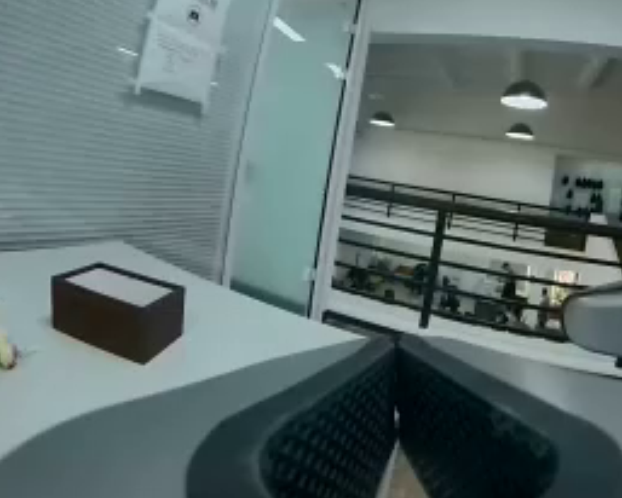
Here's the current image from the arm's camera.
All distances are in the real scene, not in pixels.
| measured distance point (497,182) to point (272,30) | 133.9 in |
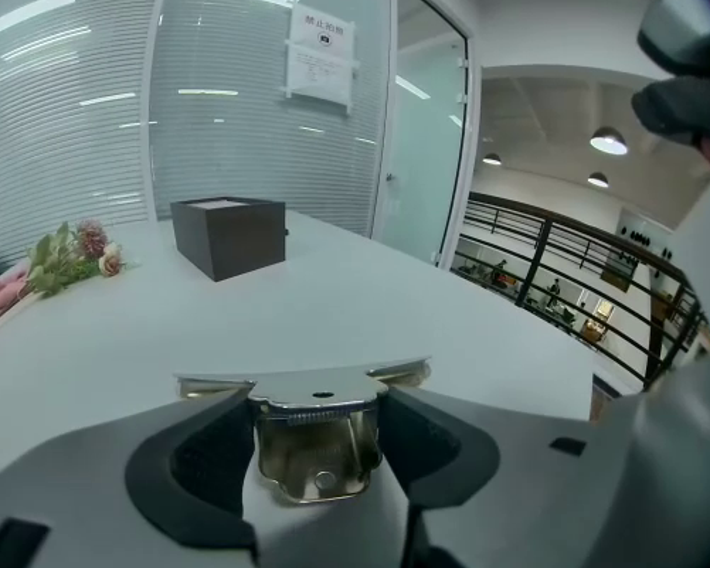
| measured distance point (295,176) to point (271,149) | 6.4 in |
